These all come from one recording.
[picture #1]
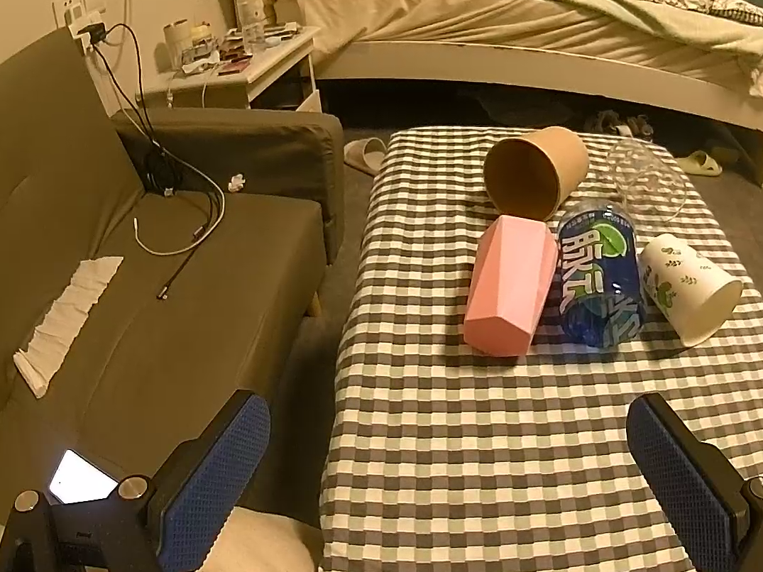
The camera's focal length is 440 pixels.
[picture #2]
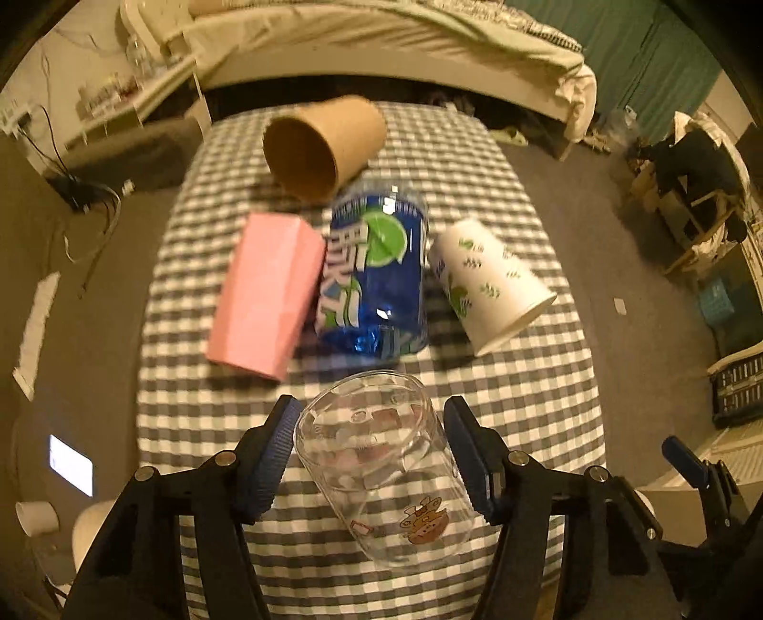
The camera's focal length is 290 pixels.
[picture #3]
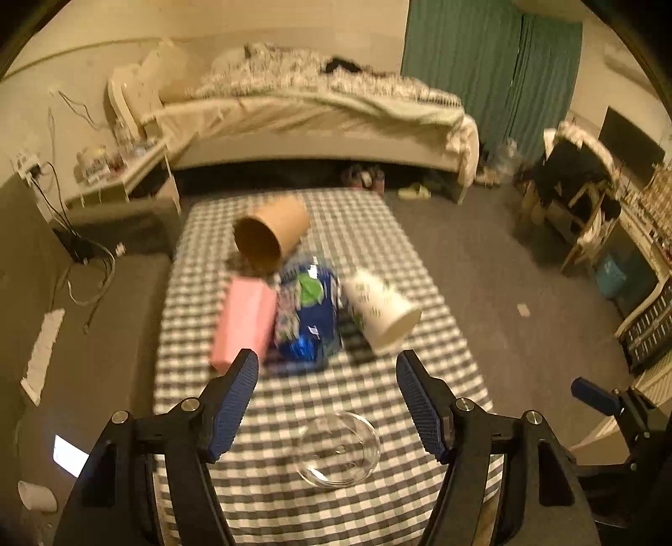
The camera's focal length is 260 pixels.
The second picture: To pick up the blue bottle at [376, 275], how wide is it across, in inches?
2.4 in

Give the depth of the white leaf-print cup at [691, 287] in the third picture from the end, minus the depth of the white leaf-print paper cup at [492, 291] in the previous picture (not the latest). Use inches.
5.2 in

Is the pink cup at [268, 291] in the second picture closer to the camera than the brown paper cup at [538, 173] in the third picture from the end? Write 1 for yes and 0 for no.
1

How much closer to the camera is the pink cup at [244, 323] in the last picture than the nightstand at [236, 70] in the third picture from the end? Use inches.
25.3 in

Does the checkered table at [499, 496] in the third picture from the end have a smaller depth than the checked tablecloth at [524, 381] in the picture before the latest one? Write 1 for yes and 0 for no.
0

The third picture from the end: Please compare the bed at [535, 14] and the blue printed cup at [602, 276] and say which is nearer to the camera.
The blue printed cup

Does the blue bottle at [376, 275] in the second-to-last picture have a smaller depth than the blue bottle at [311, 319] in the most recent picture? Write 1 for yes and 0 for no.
1

